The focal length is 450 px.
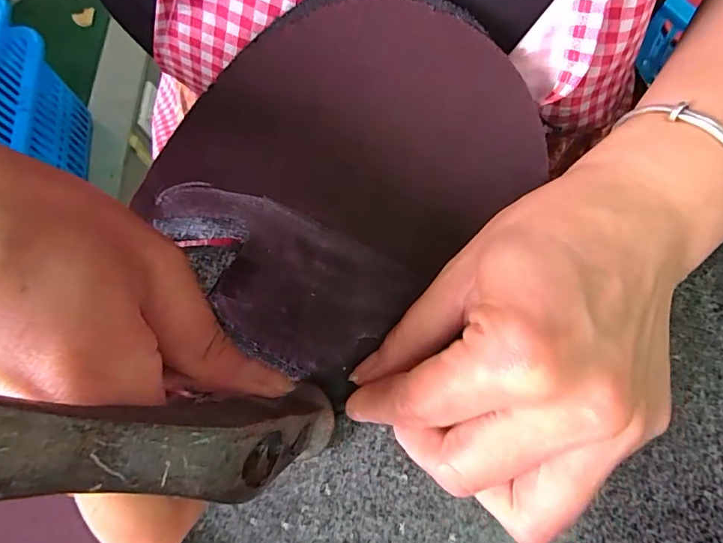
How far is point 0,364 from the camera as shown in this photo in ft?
0.339

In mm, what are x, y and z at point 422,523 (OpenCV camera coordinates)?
(24, 97, 178)

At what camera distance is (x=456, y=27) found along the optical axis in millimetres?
162

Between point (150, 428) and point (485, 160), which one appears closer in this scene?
point (150, 428)

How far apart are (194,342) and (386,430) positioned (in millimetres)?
90

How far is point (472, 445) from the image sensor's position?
14.0 cm

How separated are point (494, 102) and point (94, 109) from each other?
1.050 meters

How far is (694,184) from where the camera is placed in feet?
0.482

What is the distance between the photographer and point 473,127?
0.606 ft

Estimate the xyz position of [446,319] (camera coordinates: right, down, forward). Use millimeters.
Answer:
(32, 18, 164)

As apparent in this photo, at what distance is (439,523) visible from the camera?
0.581 ft

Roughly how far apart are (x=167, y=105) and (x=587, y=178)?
36.9 cm

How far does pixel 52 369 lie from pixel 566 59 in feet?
0.643

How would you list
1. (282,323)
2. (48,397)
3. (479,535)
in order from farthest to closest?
(282,323) > (479,535) > (48,397)

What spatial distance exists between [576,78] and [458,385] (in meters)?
0.131

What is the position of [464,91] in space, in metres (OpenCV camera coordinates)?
(0.043, -0.075, 0.178)

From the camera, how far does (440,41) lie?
0.167 meters

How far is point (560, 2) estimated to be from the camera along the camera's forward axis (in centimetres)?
15.8

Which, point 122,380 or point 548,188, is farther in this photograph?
point 548,188

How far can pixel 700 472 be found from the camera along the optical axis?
17.2cm

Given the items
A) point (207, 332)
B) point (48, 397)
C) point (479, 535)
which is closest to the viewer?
point (48, 397)

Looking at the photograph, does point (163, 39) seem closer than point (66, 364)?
No

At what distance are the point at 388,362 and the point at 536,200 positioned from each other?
0.082m
